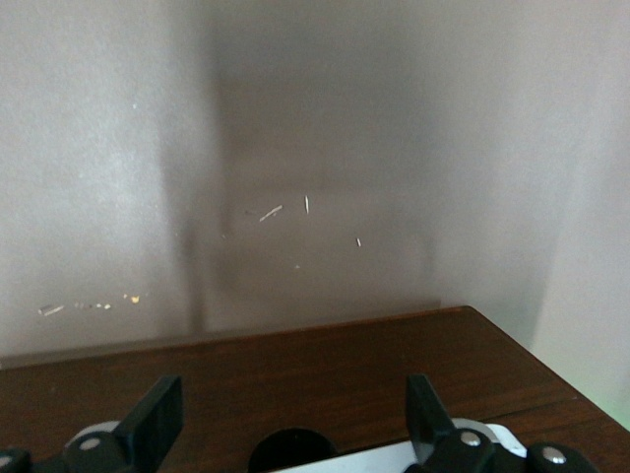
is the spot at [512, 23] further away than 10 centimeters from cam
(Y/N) Y
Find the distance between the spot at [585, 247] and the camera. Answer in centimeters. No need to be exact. ~33 centimeters
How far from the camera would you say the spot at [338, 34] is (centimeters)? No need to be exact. ~22 centimeters
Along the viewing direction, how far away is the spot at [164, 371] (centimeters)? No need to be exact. ~23 centimeters
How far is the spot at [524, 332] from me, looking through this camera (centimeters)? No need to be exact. ~34 centimeters
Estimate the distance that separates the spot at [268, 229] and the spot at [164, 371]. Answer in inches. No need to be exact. ~4 inches
